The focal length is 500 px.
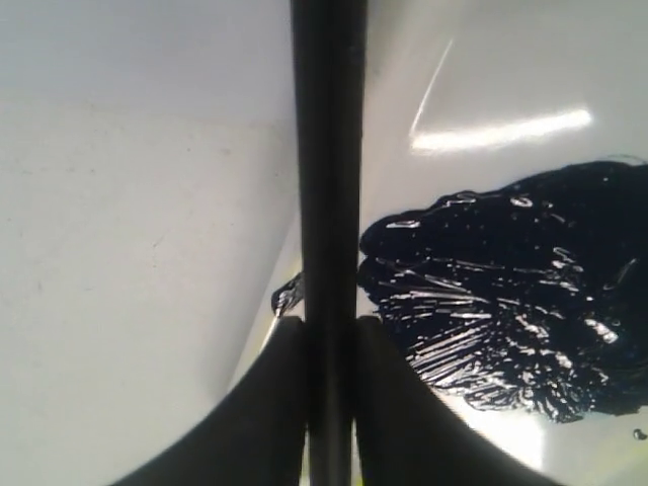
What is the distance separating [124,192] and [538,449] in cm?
19.7

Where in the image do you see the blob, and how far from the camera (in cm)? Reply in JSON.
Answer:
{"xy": [505, 314], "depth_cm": 16.4}

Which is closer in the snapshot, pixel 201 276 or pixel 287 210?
pixel 287 210

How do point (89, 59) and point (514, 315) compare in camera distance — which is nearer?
point (89, 59)

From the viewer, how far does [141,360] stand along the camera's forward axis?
20.2 cm

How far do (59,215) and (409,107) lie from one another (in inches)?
4.40

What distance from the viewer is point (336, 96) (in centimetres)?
8.6

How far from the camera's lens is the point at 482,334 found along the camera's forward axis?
17.2 centimetres

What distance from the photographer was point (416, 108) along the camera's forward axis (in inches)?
4.85

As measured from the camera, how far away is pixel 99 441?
0.814 ft

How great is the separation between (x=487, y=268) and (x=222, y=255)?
0.08 m

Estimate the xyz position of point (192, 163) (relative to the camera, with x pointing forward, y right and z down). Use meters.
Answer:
(0.140, -0.036, -0.016)

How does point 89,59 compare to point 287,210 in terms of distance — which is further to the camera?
point 287,210

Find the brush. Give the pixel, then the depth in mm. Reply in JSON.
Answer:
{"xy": [327, 152], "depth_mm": 90}

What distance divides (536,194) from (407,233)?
36 mm

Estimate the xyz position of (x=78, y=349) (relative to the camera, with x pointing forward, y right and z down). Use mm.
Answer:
(202, -98, 52)

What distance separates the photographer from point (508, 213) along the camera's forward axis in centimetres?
13.9

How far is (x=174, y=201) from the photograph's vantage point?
14.9 cm

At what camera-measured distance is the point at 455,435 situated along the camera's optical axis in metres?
0.07
